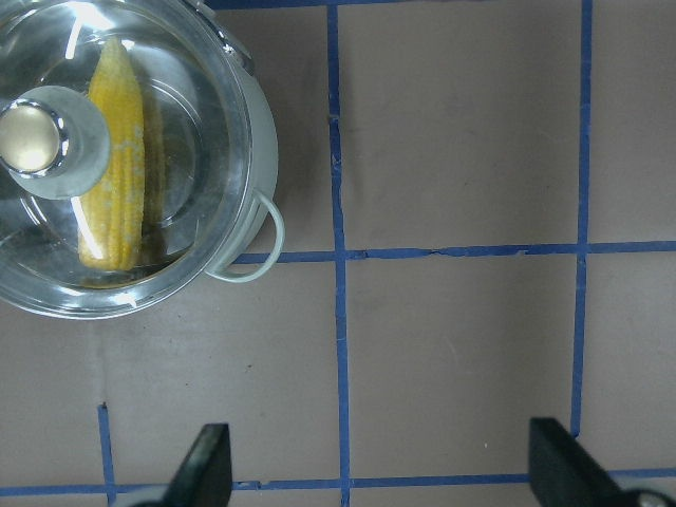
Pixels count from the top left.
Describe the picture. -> A corn cob is seen through the clear lid of a light-coloured pot on a brownish-grey surface marked with a grid of blue lines, with dark gripper fingers at the bottom edge.
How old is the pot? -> The photo doesn't show how old the pot is.
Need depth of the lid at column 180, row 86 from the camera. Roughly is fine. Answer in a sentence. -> The camera sees the lid at column 180, row 86 at a depth of 423 mm.
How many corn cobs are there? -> One corn cob
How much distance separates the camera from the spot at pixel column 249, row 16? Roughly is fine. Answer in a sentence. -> The z-distance from the camera to the spot at pixel column 249, row 16 is 454 mm.
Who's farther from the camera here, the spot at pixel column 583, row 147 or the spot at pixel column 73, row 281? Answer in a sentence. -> Of the spot at pixel column 583, row 147 and the spot at pixel column 73, row 281, the more distant from the viewpoint is the spot at pixel column 583, row 147.
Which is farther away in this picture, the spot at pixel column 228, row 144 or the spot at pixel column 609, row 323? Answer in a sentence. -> Between the spot at pixel column 228, row 144 and the spot at pixel column 609, row 323, the object deeper in the scene is the spot at pixel column 609, row 323.
